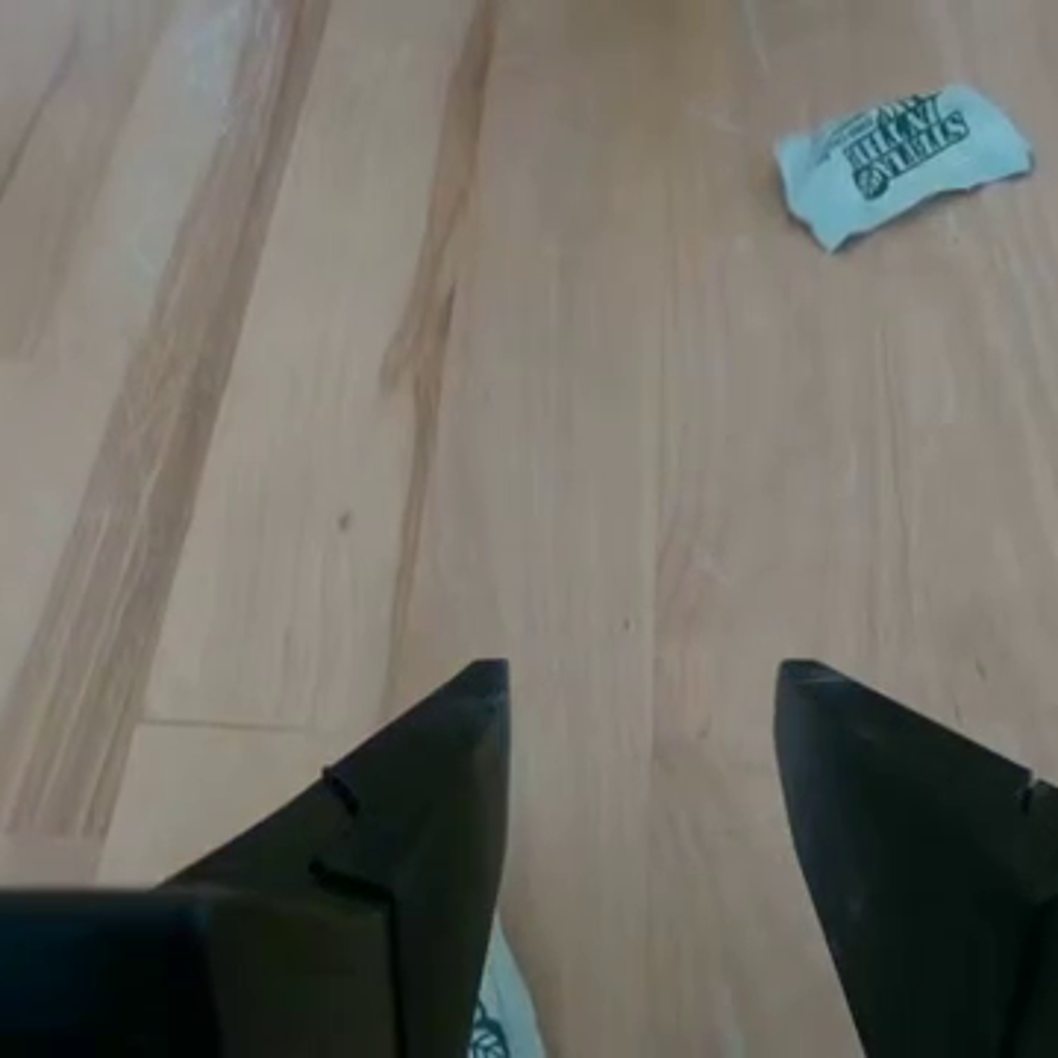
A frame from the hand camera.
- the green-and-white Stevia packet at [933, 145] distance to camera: 0.214 m
